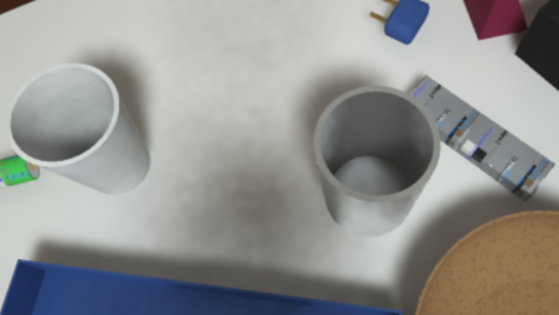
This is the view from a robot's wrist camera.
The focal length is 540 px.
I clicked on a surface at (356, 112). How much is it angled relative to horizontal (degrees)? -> 88
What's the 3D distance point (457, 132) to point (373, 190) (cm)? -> 7.4
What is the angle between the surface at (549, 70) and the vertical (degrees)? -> 0
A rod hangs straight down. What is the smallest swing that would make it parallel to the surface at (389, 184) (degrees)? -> 90
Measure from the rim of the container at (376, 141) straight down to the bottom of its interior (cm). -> 9.5
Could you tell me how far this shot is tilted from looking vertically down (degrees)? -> 22
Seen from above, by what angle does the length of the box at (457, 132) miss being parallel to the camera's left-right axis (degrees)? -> 42
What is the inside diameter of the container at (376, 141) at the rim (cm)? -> 6.2
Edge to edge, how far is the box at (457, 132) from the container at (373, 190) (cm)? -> 3.4
